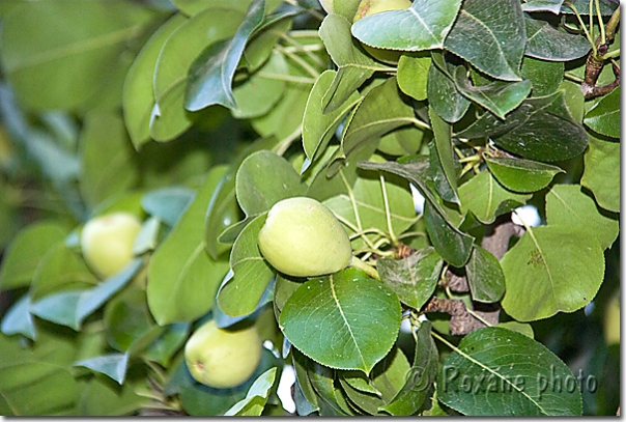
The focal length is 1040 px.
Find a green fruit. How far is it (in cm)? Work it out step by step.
Location: (304, 238)
Edges: (265, 223), (351, 257)
Span in the image = √((351 − 265)² + (257 − 223)²) = 92 px
Physical span ≈ 4.3 cm
Depth = focal length × physical span ÷ span in the image = 1040 × 4.3 ÷ 92 = 48.6 cm
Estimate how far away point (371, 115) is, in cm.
50.3
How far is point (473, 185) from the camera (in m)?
0.508
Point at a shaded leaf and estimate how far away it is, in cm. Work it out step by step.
Location: (506, 377)
Edges: (442, 367), (578, 390)
Span in the image = √((578 − 442)² + (390 − 367)²) = 138 px
Physical span ≈ 6.5 cm
Depth = focal length × physical span ÷ span in the image = 1040 × 6.5 ÷ 138 = 49.0 cm
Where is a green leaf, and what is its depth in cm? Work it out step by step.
Location: (187, 263)
Edges: (170, 321), (214, 168)
Span in the image = √((214 − 170)² + (321 − 168)²) = 159 px
Physical span ≈ 9.1 cm
Depth = focal length × physical span ÷ span in the image = 1040 × 9.1 ÷ 159 = 59.5 cm
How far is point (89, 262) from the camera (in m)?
0.727
